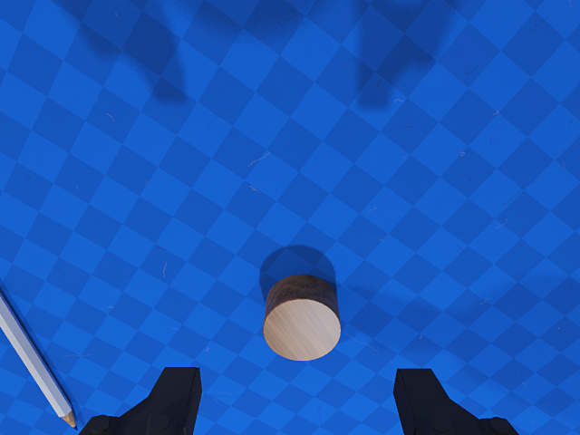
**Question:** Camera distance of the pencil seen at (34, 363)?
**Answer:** 22.6 centimetres

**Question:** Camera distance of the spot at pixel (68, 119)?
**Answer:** 17.9 centimetres

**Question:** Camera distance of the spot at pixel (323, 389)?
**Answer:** 23.9 centimetres

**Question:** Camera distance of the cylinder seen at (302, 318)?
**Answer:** 19.5 centimetres

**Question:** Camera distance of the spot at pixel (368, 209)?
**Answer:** 19.4 centimetres

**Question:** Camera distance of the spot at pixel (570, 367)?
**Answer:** 23.0 centimetres

